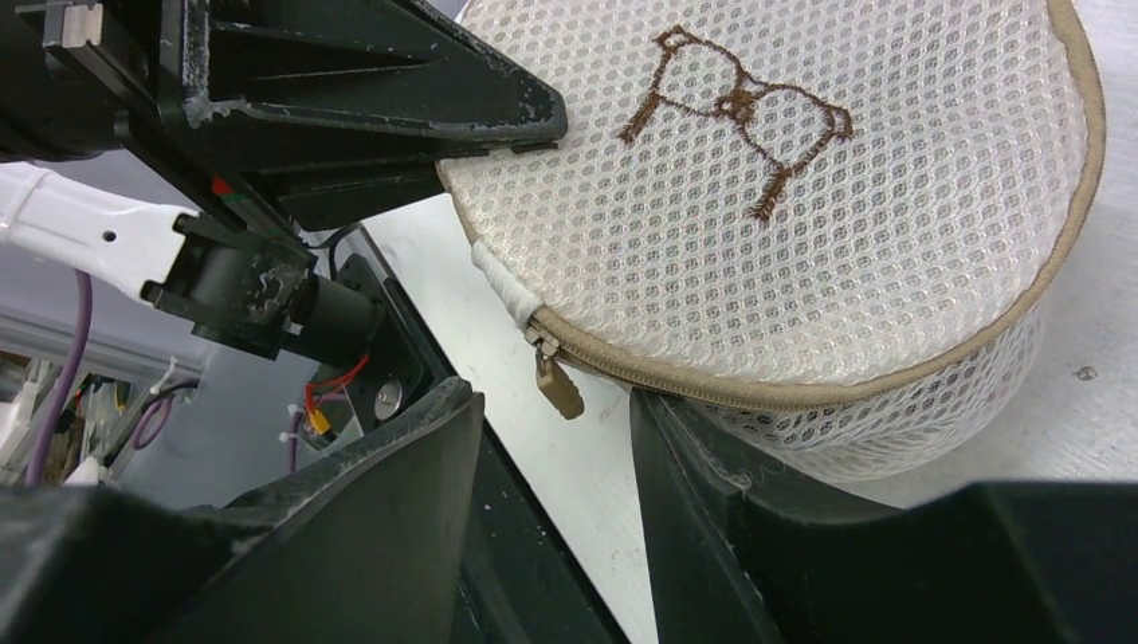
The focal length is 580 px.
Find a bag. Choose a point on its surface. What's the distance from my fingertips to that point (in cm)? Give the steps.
Where the fingertips would meet: at (552, 392), depth ≈ 14.9 cm
Bag: at (776, 247), depth ≈ 13.8 cm
Ahead = object depth - fingertip depth = 13.8 - 14.9 = -1.1 cm
Right of the fingertips ≈ 5.3 cm
Down from the fingertips ≈ -3.6 cm
Straight-line distance = √(ahead² + right² + down²) = √((-1.1)² + 5.3² + (-3.6)²) = 6.5 cm
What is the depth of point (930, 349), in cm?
12.6
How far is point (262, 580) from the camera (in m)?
0.047
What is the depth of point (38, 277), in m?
0.562
